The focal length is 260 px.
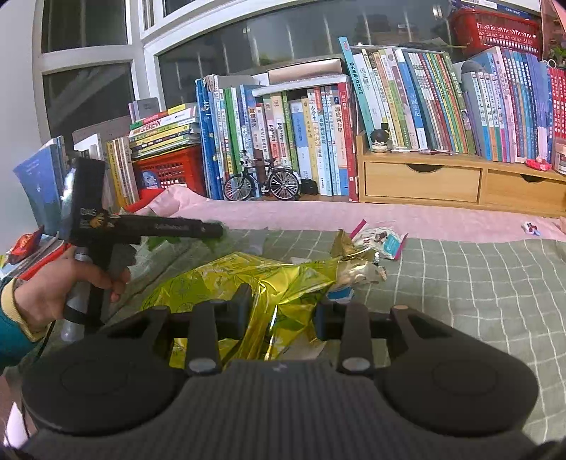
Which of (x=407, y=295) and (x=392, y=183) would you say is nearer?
(x=407, y=295)

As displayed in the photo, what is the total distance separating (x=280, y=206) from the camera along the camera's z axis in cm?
52.3

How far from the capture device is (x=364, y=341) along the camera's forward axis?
0.217 feet

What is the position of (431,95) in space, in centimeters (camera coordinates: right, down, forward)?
(30.1, -26.1, 41.4)

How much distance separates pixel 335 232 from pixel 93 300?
0.336 m

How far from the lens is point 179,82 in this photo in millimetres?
868

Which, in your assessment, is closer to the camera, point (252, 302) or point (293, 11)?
point (252, 302)

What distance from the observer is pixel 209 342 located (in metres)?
0.066

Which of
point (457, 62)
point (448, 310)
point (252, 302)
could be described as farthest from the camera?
point (457, 62)

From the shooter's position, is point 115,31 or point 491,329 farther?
point 115,31

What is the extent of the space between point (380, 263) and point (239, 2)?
0.787 metres

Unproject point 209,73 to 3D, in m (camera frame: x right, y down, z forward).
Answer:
(-0.255, -0.547, 0.809)

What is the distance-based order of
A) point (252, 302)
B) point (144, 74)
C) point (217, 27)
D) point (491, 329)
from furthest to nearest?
point (144, 74) → point (217, 27) → point (491, 329) → point (252, 302)

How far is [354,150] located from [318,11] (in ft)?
1.641

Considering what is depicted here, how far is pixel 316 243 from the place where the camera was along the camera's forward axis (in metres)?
0.367

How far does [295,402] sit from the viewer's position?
0.044 metres

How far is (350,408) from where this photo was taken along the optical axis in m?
0.041

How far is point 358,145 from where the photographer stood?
1.509ft

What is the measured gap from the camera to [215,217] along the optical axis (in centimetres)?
51.5

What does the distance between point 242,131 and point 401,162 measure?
342 mm

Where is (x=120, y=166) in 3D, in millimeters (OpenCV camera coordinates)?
(-426, -157, 593)

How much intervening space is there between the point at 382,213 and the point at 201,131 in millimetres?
429

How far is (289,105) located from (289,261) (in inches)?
13.86
